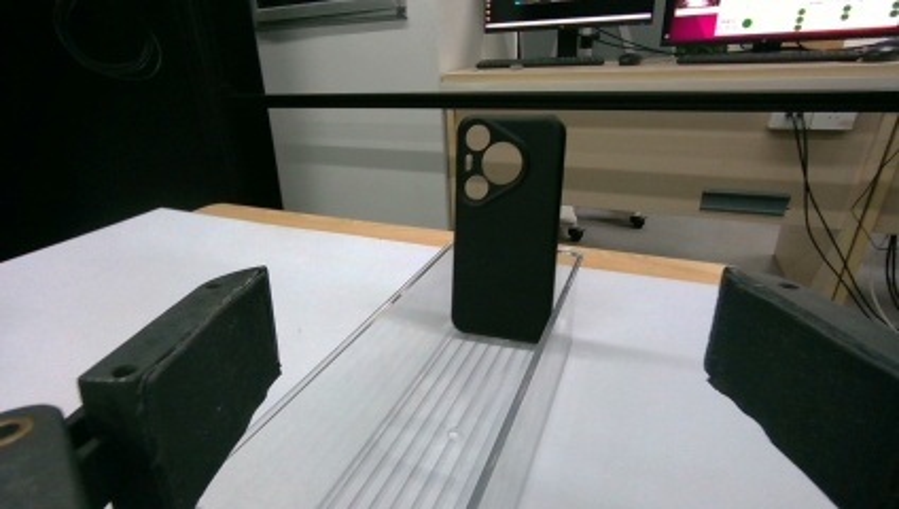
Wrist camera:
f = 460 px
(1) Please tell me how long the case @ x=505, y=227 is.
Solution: 16.2 cm.
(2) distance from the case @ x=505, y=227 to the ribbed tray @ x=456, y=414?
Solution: 13.1 cm.
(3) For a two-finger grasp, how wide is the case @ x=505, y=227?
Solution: 7.5 cm.
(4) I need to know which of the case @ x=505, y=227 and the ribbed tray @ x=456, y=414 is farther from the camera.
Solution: The case.
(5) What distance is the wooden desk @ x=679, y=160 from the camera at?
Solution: 133.8 cm.
